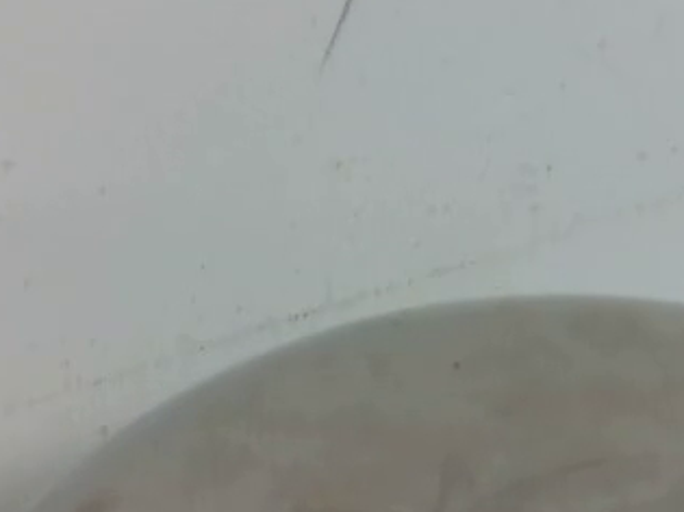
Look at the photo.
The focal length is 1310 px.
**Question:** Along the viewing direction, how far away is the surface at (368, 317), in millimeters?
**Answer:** 358 mm

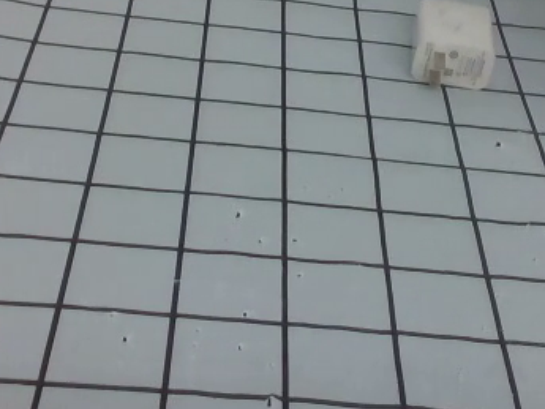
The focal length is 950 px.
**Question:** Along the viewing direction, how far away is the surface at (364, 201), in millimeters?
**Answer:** 476 mm

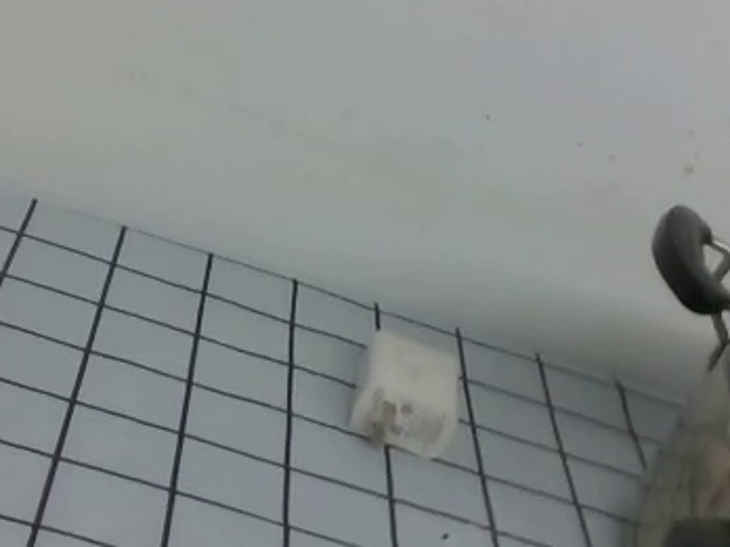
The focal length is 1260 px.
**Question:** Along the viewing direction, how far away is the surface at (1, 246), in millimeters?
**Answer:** 606 mm

